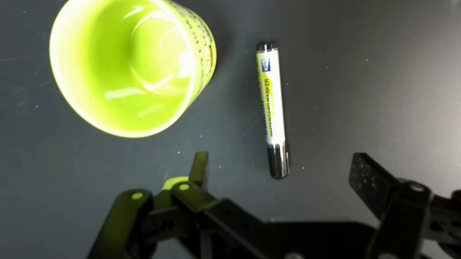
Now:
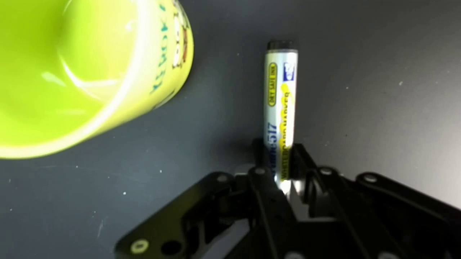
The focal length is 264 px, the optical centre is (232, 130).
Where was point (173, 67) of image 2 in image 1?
[206, 75]
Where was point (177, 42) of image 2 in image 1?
[207, 61]
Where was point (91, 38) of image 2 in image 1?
[149, 53]
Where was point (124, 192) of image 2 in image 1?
[178, 152]
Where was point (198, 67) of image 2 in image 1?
[220, 64]
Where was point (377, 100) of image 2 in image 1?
[349, 74]
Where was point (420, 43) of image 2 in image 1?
[379, 29]
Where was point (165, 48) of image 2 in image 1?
[203, 70]
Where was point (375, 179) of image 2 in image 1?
on the gripper
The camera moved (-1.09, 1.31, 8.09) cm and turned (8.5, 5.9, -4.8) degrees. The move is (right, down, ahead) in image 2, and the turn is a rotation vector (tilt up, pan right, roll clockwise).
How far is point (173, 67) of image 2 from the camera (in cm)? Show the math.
Match in image 1: (206, 75)
Lens distortion: small
Without the rotation = (206, 75) rotated by (-8.5, -5.9, 4.8) degrees = (182, 111)
Shift in y = 111 − 67 = 44 px
Pixels from centre = 111 − 130 = -19 px
Depth = (focal length × move down − pixels from centre × move ahead) ÷ shift = (264 × 1.31 − (-19) × 8.09) ÷ 44 = (345.84 − (-153.71)) ÷ 44 = 499.55 ÷ 44 = 11.4 cm
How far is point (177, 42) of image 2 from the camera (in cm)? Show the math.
Match in image 1: (207, 61)
Lens distortion: small
Without the rotation = (207, 61) rotated by (-8.5, -5.9, 4.8) degrees = (184, 98)
Shift in y = 98 − 42 = 56 px
Pixels from centre = 98 − 130 = -32 px
Depth = (focal length × move down − pixels from centre × move ahead) ÷ shift = (264 × 1.31 − (-32) × 8.09) ÷ 56 = (345.84 − (-258.88)) ÷ 56 = 604.72 ÷ 56 = 10.8 cm
